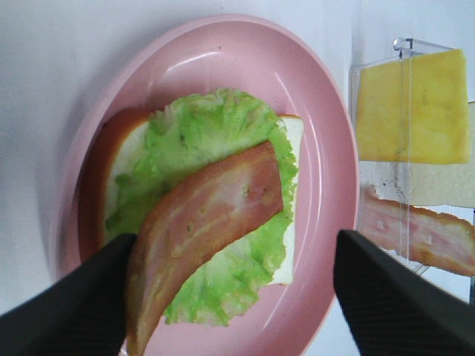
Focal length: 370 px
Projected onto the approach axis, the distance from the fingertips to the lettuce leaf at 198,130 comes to 6.0 centimeters.
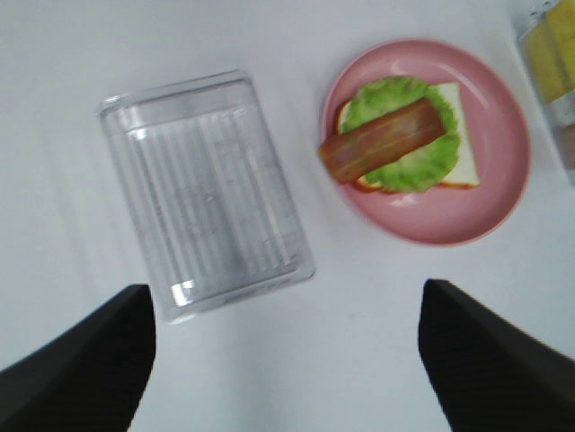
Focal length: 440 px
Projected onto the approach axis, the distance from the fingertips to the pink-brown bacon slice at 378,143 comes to 29.8 centimeters.
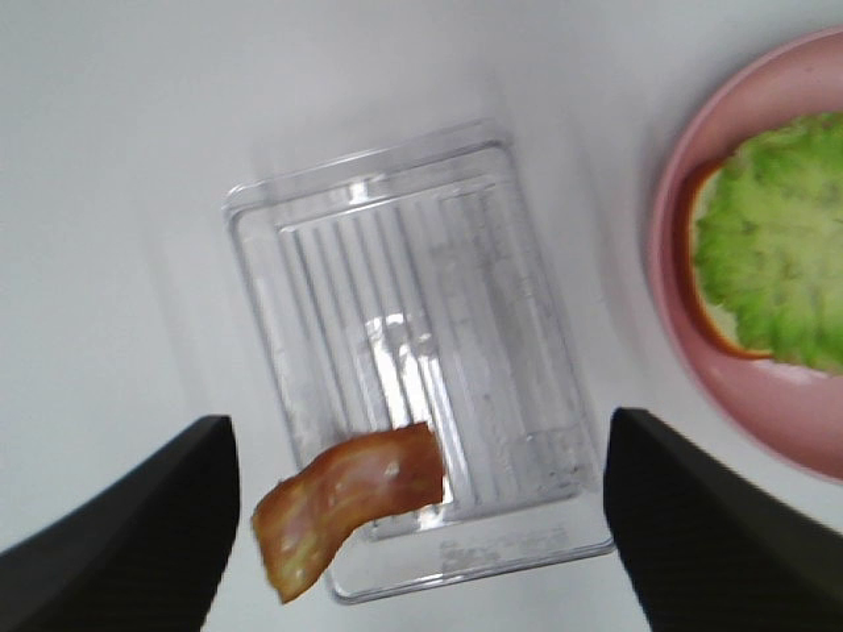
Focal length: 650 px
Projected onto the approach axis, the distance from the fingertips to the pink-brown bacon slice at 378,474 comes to 17.4 centimeters.
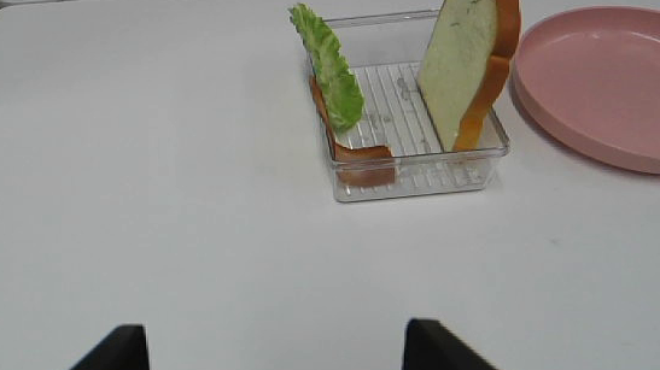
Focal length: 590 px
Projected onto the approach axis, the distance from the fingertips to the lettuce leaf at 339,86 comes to 39.8 centimeters.
